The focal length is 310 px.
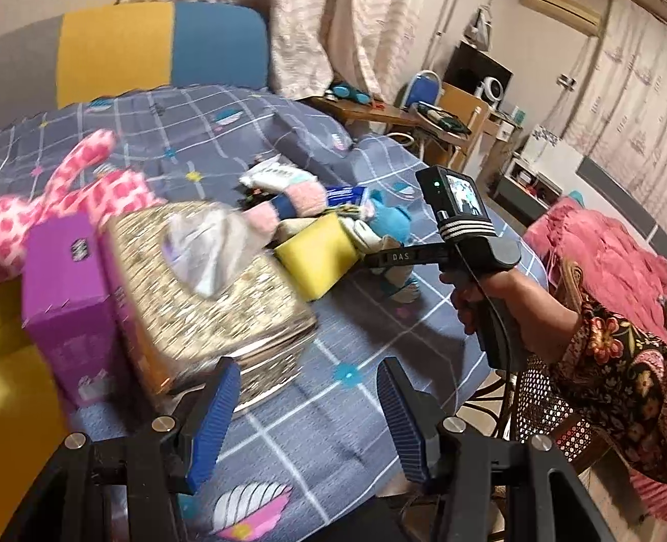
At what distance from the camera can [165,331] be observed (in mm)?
154

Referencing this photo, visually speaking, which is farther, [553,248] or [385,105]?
[385,105]

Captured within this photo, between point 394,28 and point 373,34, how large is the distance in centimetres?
16.5

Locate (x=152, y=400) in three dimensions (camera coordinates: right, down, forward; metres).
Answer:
(-0.120, 0.087, 0.172)

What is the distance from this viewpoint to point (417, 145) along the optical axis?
6.071 feet

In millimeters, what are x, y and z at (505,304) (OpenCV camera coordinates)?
(167, 31, 270)

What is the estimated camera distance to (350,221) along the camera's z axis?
390 millimetres

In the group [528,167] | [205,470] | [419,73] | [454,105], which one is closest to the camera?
[205,470]

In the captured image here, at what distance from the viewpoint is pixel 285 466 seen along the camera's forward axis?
0.682 ft

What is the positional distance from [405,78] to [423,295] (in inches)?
75.46

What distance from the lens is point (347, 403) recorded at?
10.47 inches

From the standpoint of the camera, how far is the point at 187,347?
15.3cm

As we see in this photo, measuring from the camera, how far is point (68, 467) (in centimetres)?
4.4

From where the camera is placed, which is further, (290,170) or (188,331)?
(290,170)

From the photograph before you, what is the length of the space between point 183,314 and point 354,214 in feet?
0.97

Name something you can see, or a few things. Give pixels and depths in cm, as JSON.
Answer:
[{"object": "purple cardboard carton", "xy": [70, 300], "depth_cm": 13.2}]

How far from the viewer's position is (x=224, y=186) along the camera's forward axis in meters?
0.48

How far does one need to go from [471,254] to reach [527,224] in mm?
2661
